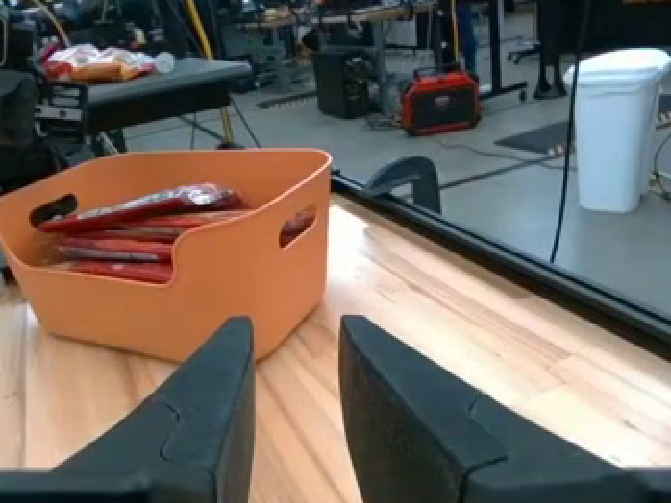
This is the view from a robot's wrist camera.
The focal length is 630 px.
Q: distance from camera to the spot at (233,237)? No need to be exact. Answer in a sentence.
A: Seen from the camera, the spot at (233,237) lies at a depth of 0.4 m.
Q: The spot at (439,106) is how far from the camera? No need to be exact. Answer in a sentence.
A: The depth of the spot at (439,106) is 4.0 m.
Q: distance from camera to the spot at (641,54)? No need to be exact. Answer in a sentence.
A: Along the camera's viewing axis, the spot at (641,54) is 2.6 m out.
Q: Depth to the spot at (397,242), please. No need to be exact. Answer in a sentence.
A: Seen from the camera, the spot at (397,242) lies at a depth of 0.6 m.
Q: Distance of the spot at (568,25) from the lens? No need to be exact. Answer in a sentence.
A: The camera is separated from the spot at (568,25) by 5.0 m.
